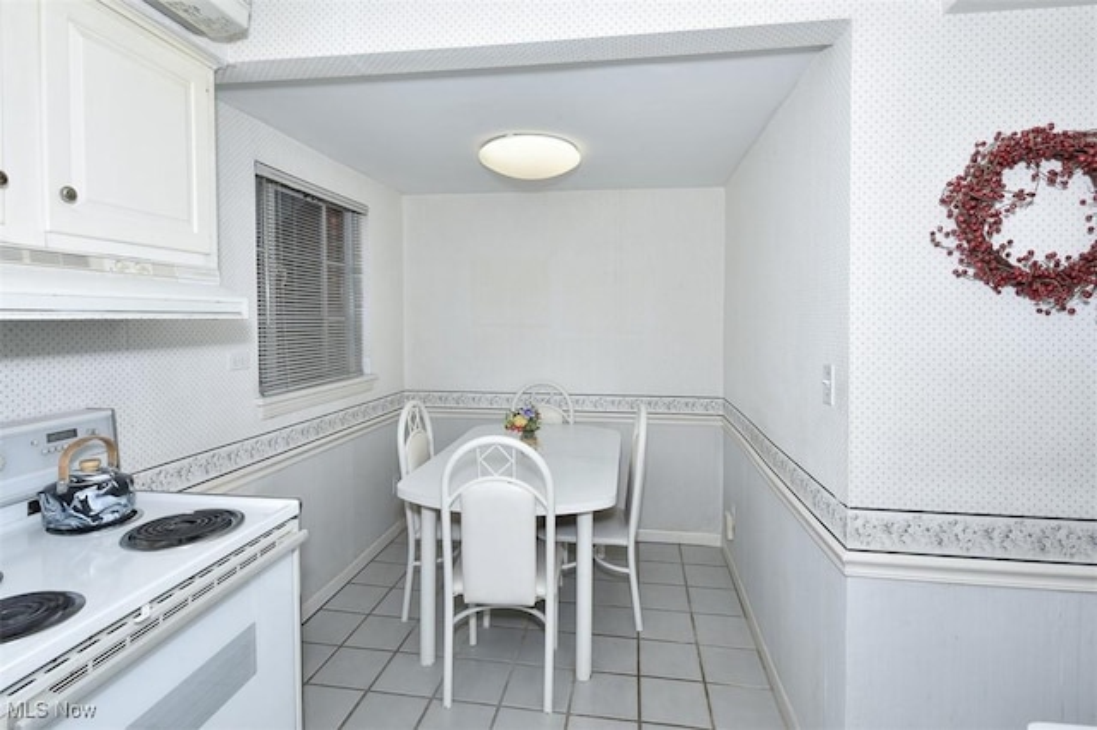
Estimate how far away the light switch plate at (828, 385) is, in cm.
163.1
